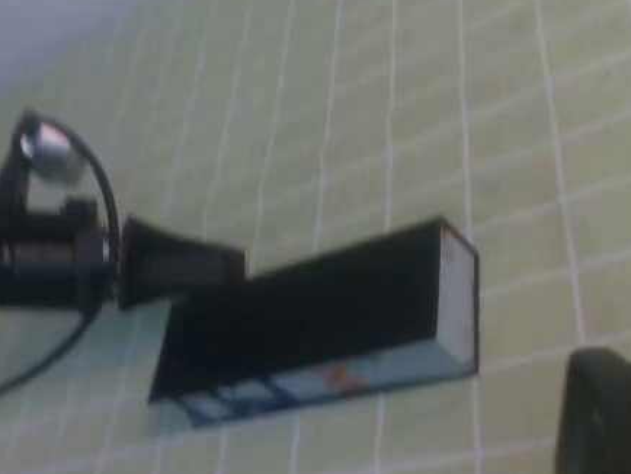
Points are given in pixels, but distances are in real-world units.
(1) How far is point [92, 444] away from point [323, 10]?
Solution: Approx. 33.6 cm
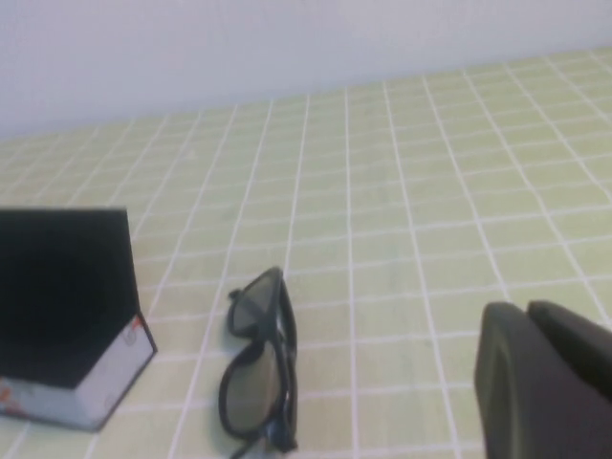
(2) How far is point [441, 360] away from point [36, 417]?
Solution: Approx. 24.0 cm
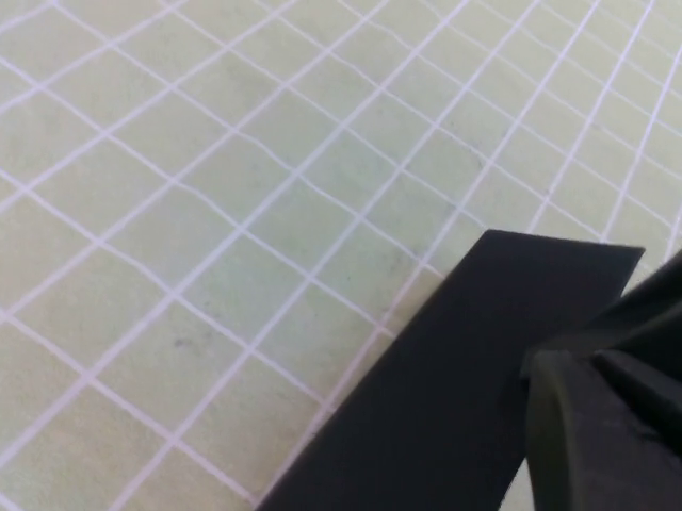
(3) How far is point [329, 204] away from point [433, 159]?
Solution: Approx. 7.6 cm
